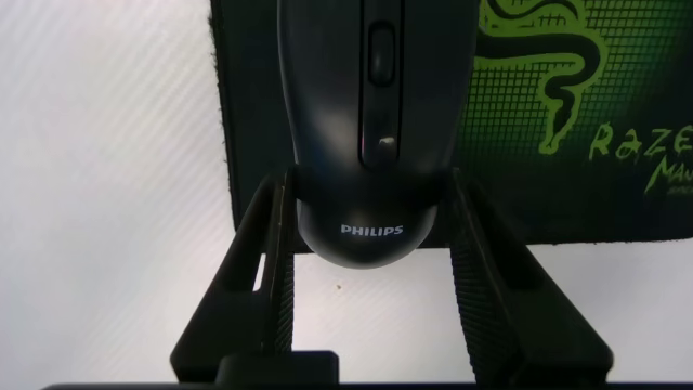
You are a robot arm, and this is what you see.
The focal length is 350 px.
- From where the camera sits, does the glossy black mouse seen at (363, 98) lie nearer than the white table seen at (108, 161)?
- yes
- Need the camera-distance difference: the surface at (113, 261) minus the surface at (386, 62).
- 3 inches
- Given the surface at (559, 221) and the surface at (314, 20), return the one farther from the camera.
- the surface at (559, 221)
